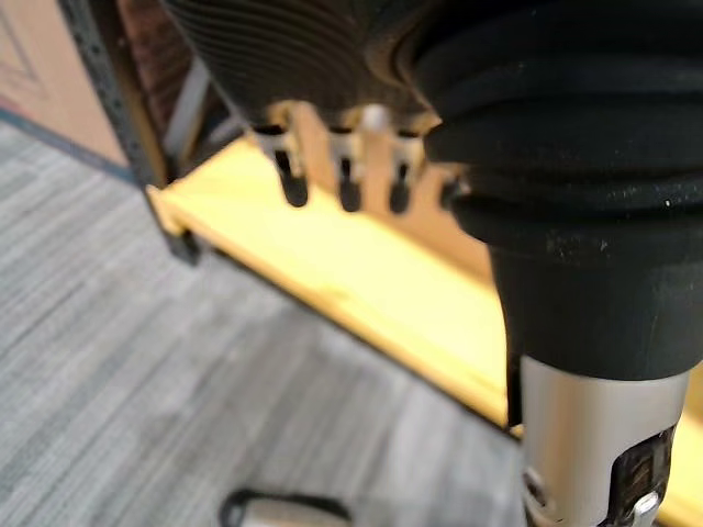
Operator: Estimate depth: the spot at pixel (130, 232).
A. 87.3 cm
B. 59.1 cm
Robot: B
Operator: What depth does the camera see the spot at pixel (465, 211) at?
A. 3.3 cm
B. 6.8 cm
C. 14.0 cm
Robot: B
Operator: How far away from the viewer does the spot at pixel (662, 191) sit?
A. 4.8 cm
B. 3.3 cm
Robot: A
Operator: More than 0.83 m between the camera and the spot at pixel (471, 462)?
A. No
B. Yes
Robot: A
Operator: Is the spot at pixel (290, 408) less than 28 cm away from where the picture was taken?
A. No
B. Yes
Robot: A
